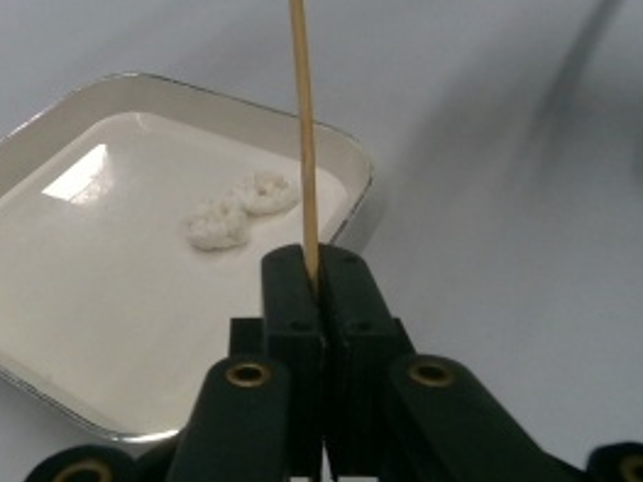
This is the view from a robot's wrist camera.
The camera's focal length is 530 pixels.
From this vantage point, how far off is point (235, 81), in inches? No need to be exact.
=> Estimated at 11 in.
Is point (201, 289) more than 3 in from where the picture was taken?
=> yes
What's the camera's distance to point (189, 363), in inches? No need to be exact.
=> It's about 7 in away.
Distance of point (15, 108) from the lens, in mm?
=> Somewhere near 262 mm.
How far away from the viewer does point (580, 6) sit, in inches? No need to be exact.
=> Roughly 14 in from the viewpoint.
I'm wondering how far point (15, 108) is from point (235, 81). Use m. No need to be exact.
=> It's about 0.12 m.
